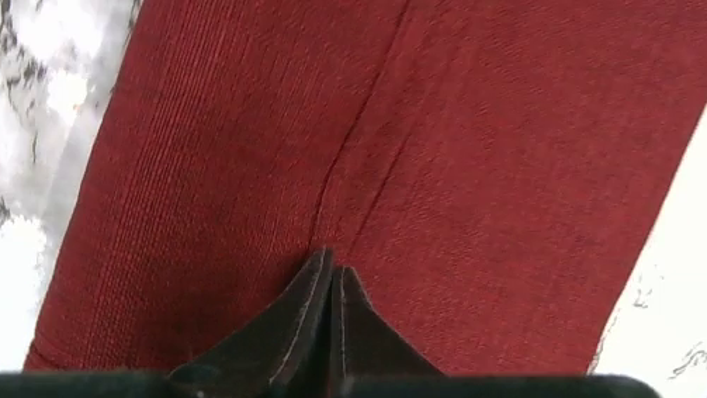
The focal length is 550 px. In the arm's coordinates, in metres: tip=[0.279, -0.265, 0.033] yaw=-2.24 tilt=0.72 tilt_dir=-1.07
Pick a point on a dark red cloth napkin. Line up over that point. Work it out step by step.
Dark red cloth napkin: at (439, 72)
Where the gripper would land: (320, 267)
Offset right in the picture ≈ 0.035 m
Offset up in the picture ≈ 0.054 m
Picture right, in the arm's axes = (cos(yaw), sin(yaw)) = (cos(-2.24), sin(-2.24)) = (-0.620, -0.784)
Picture up, in the arm's axes = (-sin(yaw), cos(yaw)) = (0.784, -0.620)
Move = offset right × picture right + offset up × picture up = 0.035 × (-0.620, -0.784) + 0.054 × (0.784, -0.620) = (0.021, -0.061) m
New position = tip + move = (0.279, -0.265) + (0.021, -0.061) = (0.300, -0.326) m
Length of the move = √(0.021² + (-0.061)²) = 0.065 m
Lined up to begin with (within 0.02 m)? 0.065 ≥ 0.02, so no
